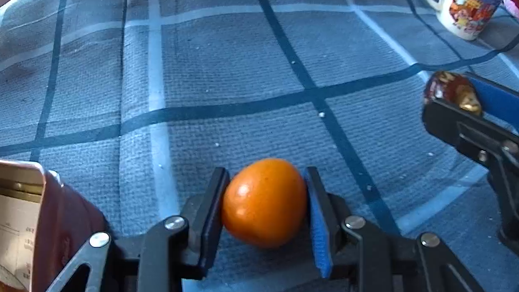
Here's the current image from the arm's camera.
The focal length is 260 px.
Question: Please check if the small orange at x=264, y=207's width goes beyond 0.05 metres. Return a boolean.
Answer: false

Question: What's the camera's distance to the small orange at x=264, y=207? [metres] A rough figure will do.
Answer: 0.09 metres

